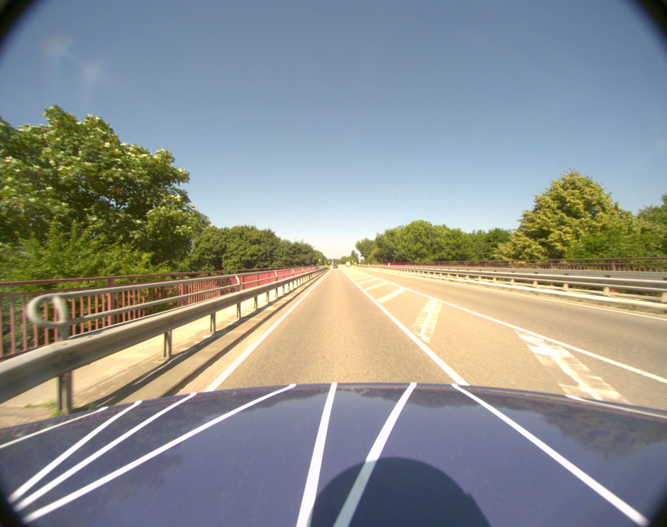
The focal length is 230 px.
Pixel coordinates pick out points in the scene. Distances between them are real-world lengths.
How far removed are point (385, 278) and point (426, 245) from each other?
39983 millimetres

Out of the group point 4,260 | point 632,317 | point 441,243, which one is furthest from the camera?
point 441,243

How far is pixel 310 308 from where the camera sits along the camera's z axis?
892 centimetres

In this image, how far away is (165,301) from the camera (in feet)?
21.1

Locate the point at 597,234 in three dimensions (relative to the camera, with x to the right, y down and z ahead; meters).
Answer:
(14.26, -1.71, 12.72)

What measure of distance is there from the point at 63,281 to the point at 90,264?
2.25 feet

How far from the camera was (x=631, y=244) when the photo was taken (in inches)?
401

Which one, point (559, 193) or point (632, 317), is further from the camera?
point (559, 193)

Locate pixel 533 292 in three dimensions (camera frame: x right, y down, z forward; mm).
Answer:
(8276, 1084, 9777)

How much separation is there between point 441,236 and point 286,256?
42.3 metres

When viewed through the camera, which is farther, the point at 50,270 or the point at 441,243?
the point at 441,243

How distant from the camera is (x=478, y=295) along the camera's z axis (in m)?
10.5

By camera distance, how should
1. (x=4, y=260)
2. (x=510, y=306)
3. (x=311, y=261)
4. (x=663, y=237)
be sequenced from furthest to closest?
1. (x=311, y=261)
2. (x=663, y=237)
3. (x=510, y=306)
4. (x=4, y=260)

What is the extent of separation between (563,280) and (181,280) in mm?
13172

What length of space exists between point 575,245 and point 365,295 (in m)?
10.6

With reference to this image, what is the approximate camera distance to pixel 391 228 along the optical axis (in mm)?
55627

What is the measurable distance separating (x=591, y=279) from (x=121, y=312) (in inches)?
590

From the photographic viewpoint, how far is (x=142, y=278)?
5.76 metres

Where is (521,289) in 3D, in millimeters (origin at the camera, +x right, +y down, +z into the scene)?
(8388, 1066, 10500)

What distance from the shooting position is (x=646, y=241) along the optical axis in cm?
1057

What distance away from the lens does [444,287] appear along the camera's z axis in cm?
1426

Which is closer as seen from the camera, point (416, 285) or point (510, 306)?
point (510, 306)

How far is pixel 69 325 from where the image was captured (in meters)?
4.62
